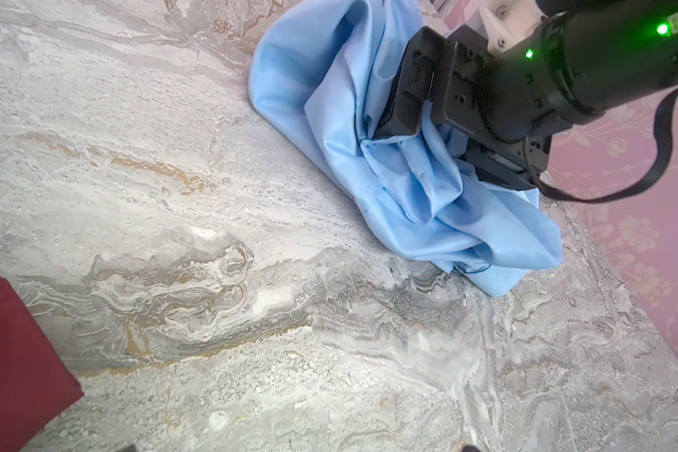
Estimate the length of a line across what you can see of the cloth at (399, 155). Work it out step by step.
Actual size ~ 28.3 cm
Opposite edges: (303, 1), (483, 289)
Apparent size = sqrt((483 - 303)**2 + (289 - 1)**2) = 340 px
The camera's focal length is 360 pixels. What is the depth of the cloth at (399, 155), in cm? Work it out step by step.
Distance = focal length * actual size / apparent size = 360 * 28.3 / 340 = 30.0 cm
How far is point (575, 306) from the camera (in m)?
0.419
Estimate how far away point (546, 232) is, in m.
0.296
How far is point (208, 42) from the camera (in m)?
0.332
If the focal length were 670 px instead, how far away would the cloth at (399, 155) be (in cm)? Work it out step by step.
Distance = focal length * actual size / apparent size = 670 * 28.3 / 340 = 55.8 cm
